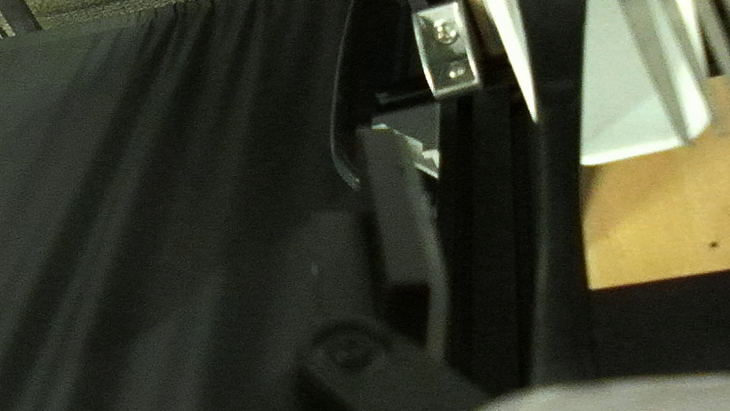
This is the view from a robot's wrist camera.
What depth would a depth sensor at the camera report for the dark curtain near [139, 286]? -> 969 mm.
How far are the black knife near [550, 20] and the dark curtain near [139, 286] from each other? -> 793 mm.
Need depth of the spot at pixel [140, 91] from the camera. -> 1246 mm.
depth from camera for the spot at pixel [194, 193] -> 1056 mm.
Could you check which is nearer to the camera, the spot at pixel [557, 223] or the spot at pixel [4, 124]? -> The spot at pixel [557, 223].
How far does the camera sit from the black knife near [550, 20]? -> 236 mm.
